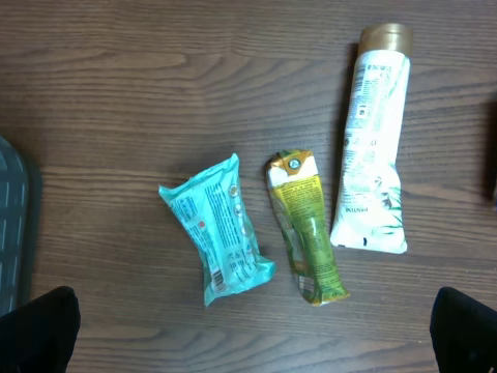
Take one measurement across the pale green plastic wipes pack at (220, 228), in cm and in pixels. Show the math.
Physical size ≈ 12.0 cm
Opposite edges: (198, 174), (245, 290)
Size in the image = √((245 - 198)² + (290 - 174)²) = 125 px
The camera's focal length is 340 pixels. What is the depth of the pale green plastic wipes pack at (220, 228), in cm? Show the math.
Depth = focal length · physical size / size in the image = 340 · 12.0 / 125 = 32.6 cm
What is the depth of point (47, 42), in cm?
35.2
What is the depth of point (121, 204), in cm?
35.0
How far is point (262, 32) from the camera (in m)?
0.347
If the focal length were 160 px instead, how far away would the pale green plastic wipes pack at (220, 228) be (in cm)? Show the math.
Depth = focal length · physical size / size in the image = 160 · 12.0 / 125 = 15.4 cm
